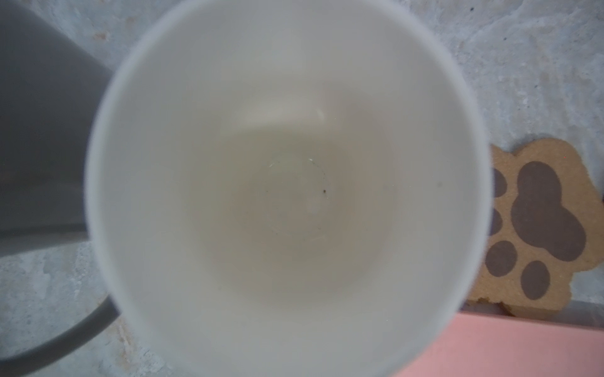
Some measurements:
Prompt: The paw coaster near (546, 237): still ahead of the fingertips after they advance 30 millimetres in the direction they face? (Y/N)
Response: Y

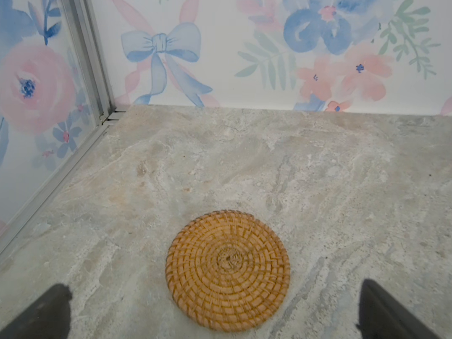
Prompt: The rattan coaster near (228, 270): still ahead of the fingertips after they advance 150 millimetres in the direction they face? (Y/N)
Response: N

